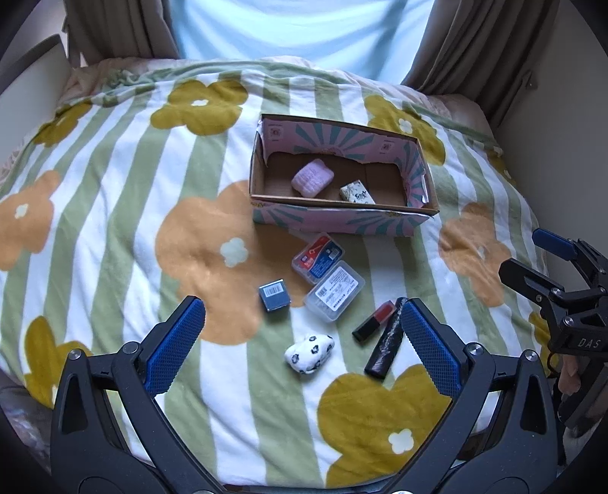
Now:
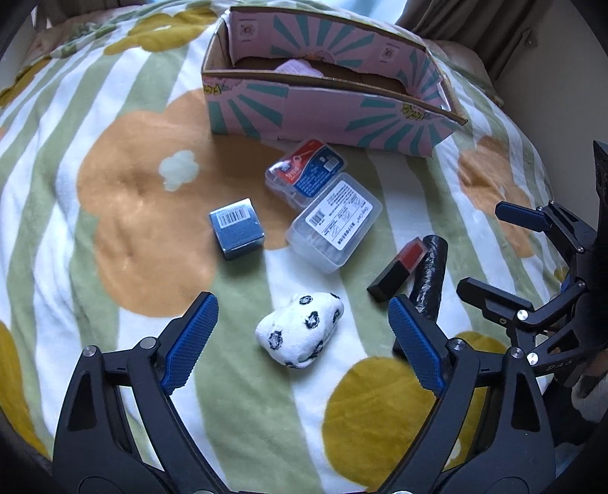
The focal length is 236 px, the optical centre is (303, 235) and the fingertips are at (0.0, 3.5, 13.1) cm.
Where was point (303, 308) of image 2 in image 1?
[311, 343]
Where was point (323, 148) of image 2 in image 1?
[329, 242]
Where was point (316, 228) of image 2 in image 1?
[321, 298]
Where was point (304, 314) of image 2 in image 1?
[311, 346]
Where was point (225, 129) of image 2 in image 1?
[263, 221]
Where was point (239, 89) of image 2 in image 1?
[274, 206]
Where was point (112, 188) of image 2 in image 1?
[186, 260]
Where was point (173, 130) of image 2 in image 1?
[226, 219]
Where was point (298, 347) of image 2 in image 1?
[307, 362]
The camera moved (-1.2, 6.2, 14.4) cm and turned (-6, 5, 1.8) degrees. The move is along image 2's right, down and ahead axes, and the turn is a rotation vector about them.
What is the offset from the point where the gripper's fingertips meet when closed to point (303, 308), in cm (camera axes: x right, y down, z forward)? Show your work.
In image 1: (311, 343)
Lens distortion: too large to triangulate
Depth by eye ≈ 17.4 cm
Right of the camera ≈ 0.0 cm
Down from the camera ≈ 5.6 cm
From the fingertips = (right, down, depth) - fingertips = (0.0, 5.6, 17.4) - (0.0, 3.5, 13.1) = (0.0, 2.1, 4.3) cm
Would closing now pinch that exact spot? no
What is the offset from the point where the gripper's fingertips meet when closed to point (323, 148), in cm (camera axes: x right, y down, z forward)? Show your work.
In image 1: (329, 242)
Lens distortion: small
With the camera's turn undone = (329, 242) rotated by (6, -5, -1.8) degrees = (308, 217)
Parallax in y = 217 - 148 = 69 px
Pixels from centre = 217 - 235 = -18 px
Depth = (focal length × move down - pixels from centre × move ahead) / parallax = (236 × 6.2 - (-18) × 14.4) / 69 = (1463.2 - (-259.2)) / 69 = 1722.4 / 69 = 25.0 cm
Right of the camera ≈ 2.3 cm
Down from the camera ≈ -9.8 cm
From the fingertips = (right, down, depth) - fingertips = (2.3, -9.8, 25.0) - (0.0, 3.5, 13.1) = (2.3, -13.3, 11.9) cm
Would closing now pinch that exact spot? no
